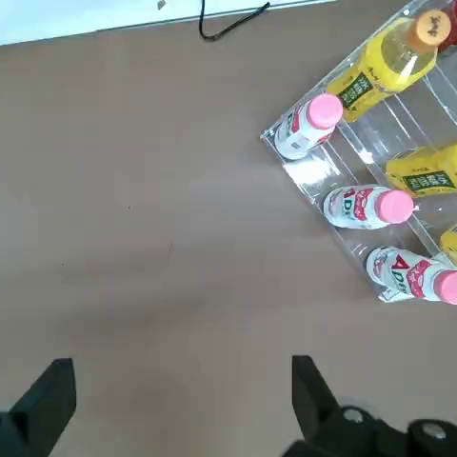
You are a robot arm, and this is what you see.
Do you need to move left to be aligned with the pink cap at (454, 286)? No
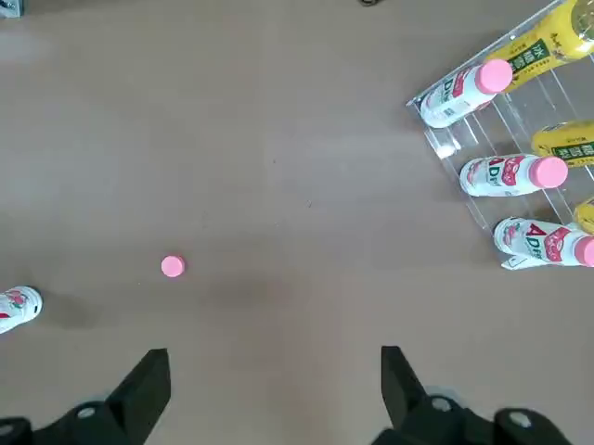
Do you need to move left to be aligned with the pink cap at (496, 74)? No
